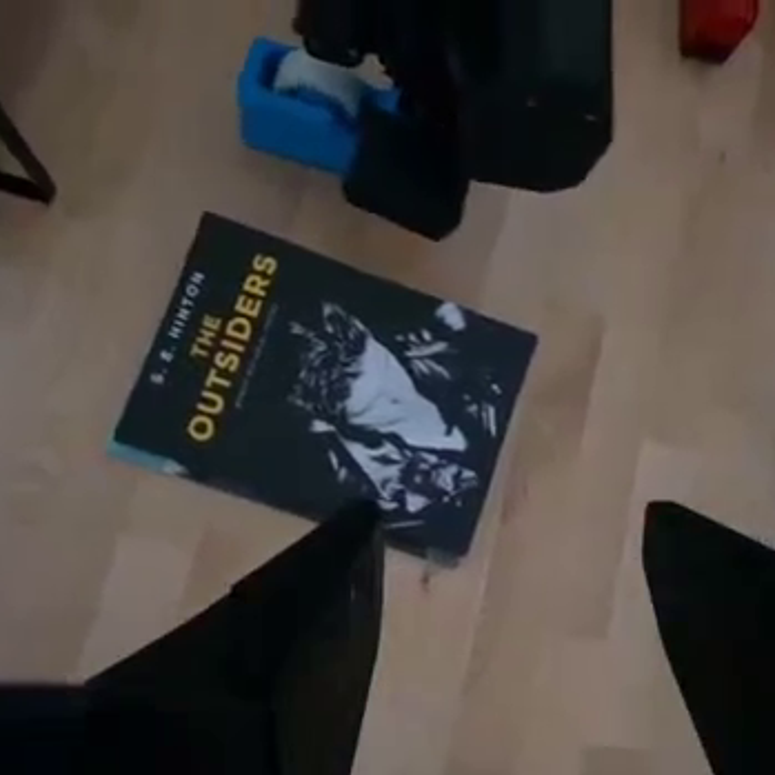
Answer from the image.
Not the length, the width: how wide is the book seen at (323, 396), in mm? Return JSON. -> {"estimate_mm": 145}
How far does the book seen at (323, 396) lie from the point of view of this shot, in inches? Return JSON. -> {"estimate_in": 16.5}
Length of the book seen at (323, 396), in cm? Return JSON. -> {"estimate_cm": 20.8}
